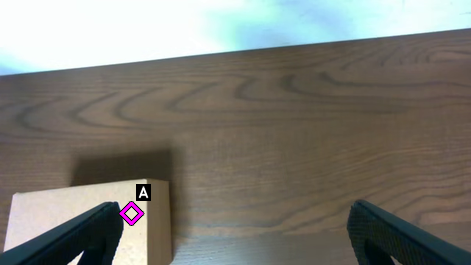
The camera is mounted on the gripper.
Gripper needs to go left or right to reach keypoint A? Left
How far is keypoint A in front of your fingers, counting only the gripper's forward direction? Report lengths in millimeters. ~172 mm
